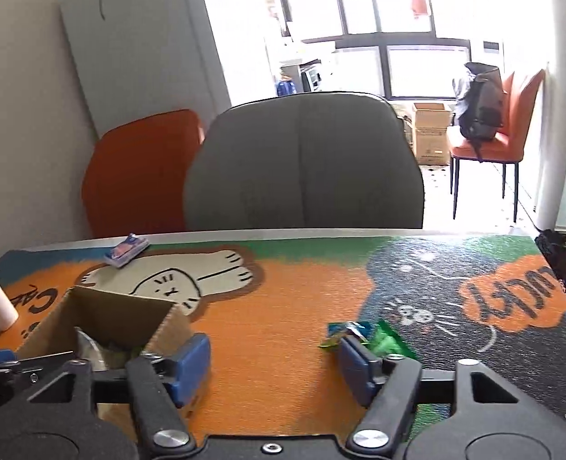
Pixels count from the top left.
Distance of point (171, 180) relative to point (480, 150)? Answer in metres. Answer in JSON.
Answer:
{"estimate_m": 1.45}
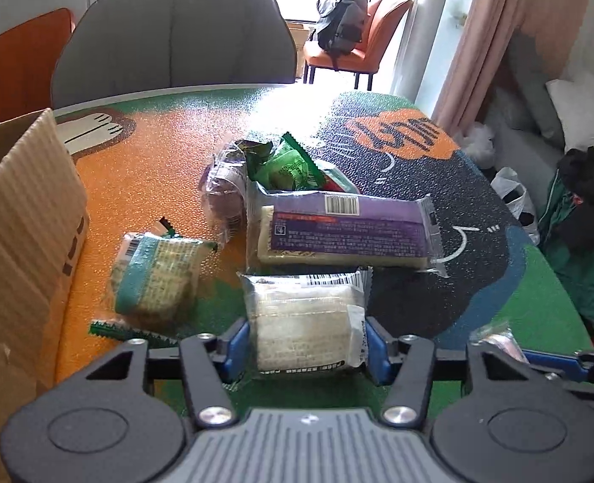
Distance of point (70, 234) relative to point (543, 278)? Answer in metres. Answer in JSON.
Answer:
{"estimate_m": 0.38}
